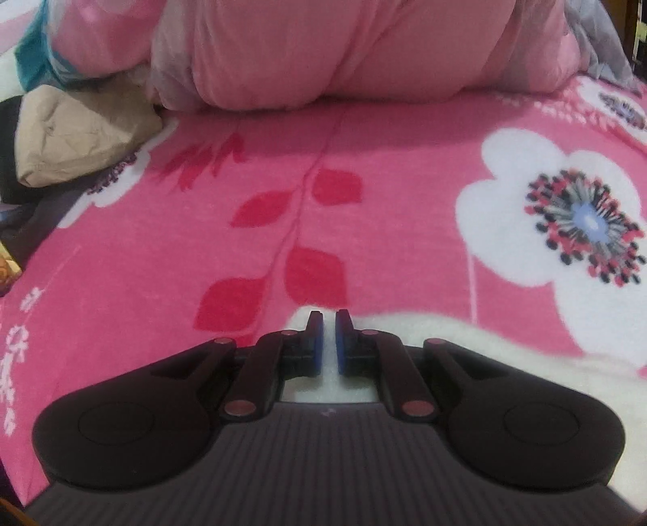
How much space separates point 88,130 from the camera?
360 millimetres

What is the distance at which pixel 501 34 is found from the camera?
0.606 ft

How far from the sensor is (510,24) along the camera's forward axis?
0.569ft

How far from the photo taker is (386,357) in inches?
3.22

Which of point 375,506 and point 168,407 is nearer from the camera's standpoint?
point 375,506

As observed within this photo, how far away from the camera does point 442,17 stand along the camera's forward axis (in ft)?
0.580

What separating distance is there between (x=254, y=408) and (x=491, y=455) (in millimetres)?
50

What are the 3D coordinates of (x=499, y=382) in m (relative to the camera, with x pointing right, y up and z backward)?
(0.043, -0.033, -0.062)

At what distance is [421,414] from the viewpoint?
55 millimetres

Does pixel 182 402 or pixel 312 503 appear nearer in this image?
pixel 312 503

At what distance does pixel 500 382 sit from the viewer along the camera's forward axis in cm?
6.3

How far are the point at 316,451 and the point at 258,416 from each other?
1.6 centimetres

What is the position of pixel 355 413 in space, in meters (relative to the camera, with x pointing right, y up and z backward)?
(0.006, -0.035, -0.058)

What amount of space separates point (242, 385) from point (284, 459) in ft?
0.083

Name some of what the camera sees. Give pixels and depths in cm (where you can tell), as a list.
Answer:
- bunched quilt (364, 53)
- pillow (81, 138): 34.5 cm

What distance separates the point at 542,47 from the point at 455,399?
32.5cm

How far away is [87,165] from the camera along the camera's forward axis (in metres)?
0.338
